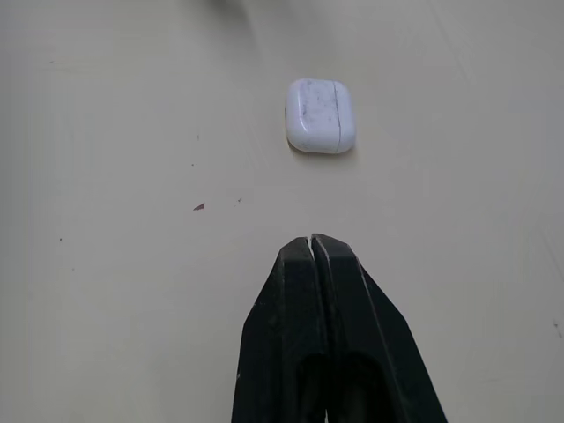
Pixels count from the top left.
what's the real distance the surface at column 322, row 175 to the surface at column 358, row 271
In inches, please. The distance from the surface at column 322, row 175 to the surface at column 358, row 271 is 5.7 in.
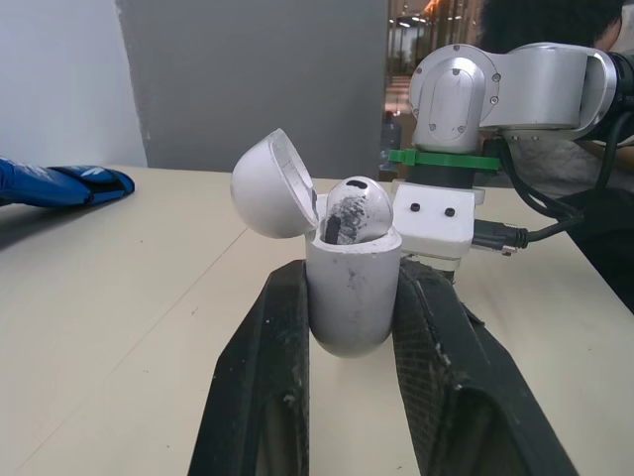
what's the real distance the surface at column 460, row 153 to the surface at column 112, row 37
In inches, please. The distance from the surface at column 460, row 153 to the surface at column 112, row 37 is 31.7 in.
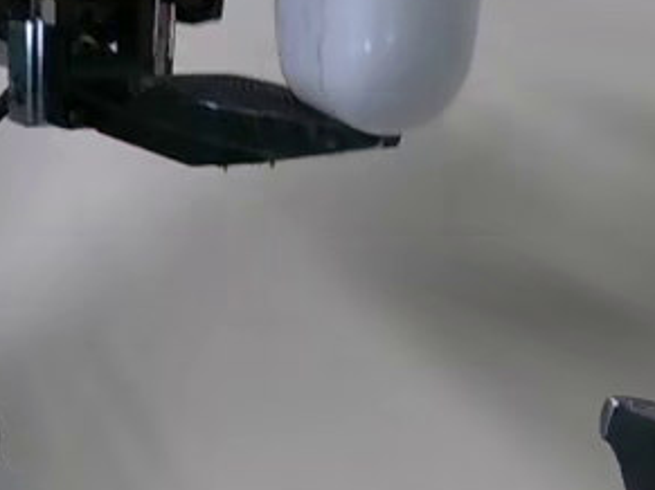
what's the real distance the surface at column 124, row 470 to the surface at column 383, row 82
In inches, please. The distance from the surface at column 124, row 470 to the surface at column 383, row 82 is 9.3 in.
